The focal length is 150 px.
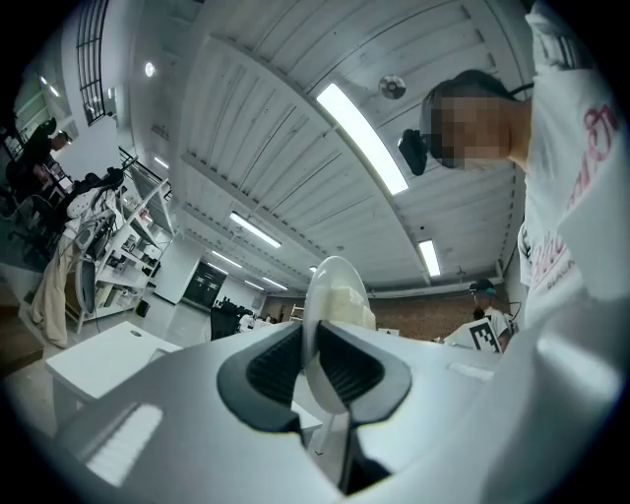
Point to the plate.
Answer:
(331, 291)

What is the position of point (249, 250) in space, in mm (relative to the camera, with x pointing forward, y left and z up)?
(4079, 1840, -22)

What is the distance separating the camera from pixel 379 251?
272.2 centimetres

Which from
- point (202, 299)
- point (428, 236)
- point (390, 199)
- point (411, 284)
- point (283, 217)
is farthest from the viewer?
point (202, 299)

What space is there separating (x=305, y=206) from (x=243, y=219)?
1.137 meters

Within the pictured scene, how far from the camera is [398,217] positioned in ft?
5.821

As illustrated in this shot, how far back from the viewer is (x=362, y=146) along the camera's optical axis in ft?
3.392

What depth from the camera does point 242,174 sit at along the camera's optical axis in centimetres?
203.8

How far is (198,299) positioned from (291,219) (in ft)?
17.971

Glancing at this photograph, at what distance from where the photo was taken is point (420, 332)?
2.716 metres

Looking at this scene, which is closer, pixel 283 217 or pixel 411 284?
pixel 283 217

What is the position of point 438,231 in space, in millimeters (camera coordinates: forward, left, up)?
(1891, -1937, 279)

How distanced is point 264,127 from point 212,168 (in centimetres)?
130.8

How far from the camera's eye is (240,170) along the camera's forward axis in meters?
1.977

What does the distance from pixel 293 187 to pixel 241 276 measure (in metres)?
4.574

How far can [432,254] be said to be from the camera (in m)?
1.866

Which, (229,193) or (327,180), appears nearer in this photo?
(327,180)

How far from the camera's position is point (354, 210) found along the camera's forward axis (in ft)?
6.844
